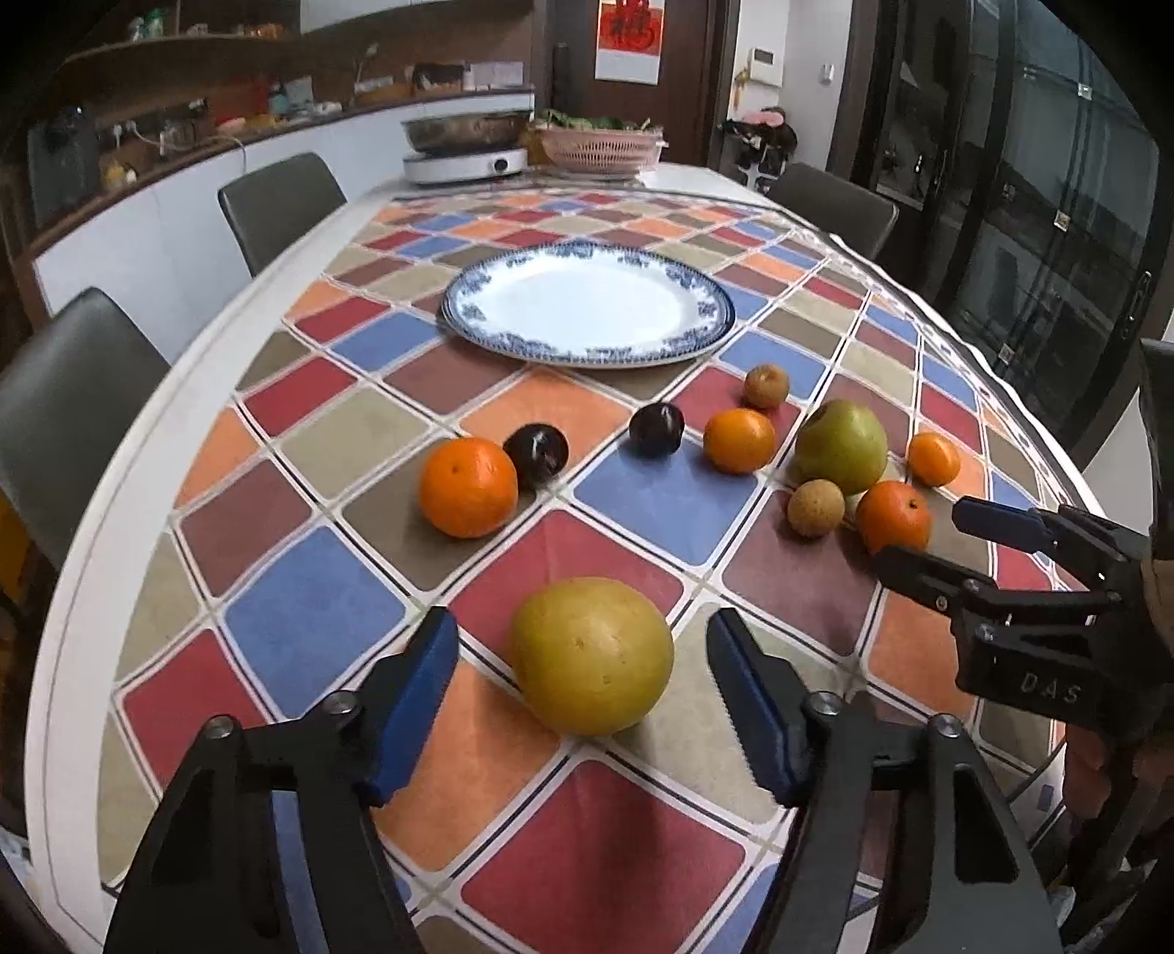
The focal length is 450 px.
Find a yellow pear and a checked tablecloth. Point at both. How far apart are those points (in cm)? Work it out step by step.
Yellow pear: at (593, 655), depth ≈ 11.1 cm
Checked tablecloth: at (624, 867), depth ≈ 10.5 cm
Difference in the image plane ≈ 7.5 cm
Depth difference = 11.1 − 10.5 = 0.6 cm
Straight-line distance = √(difference in the image plane² + depth difference²) = √(7.5² + 0.6²) = 7.5 cm
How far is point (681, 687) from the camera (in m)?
0.146
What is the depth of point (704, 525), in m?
0.193
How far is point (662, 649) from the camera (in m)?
0.121
